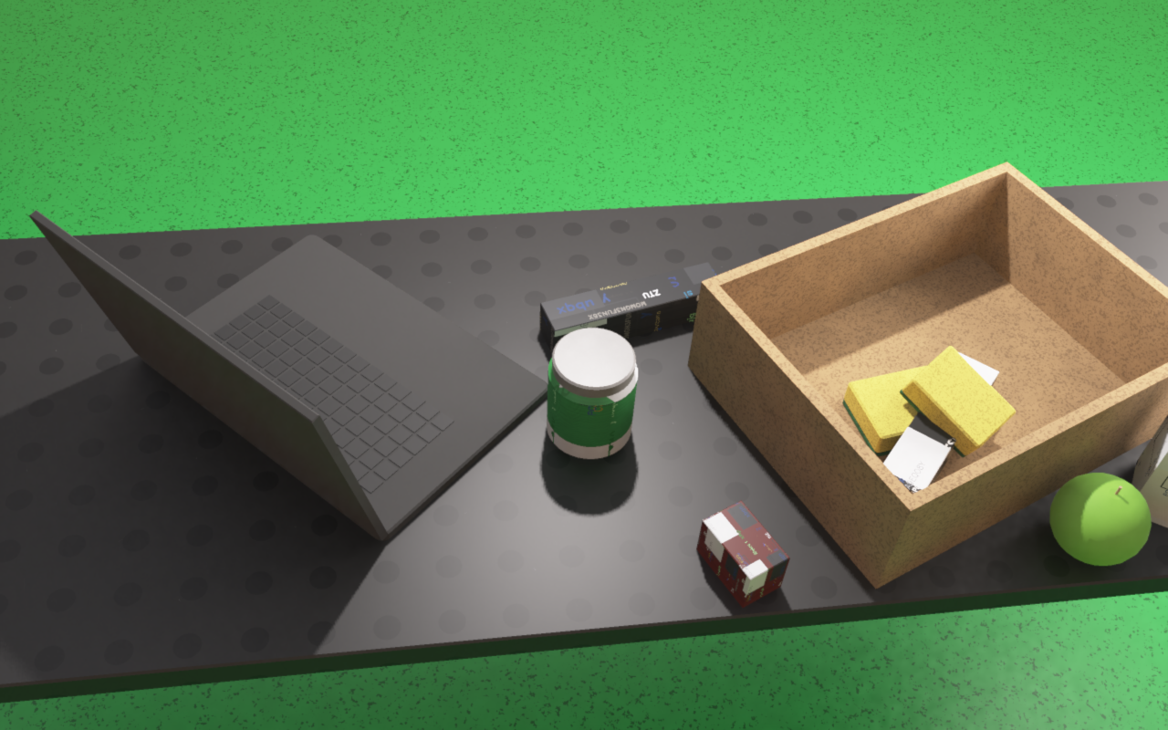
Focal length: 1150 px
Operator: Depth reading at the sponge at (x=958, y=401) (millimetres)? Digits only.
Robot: 1069
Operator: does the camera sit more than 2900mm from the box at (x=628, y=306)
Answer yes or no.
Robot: no
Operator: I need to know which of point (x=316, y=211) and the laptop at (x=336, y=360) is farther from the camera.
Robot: point (x=316, y=211)
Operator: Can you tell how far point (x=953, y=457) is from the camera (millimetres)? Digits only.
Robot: 1111
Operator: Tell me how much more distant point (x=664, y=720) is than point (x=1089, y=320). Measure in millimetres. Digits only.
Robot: 362
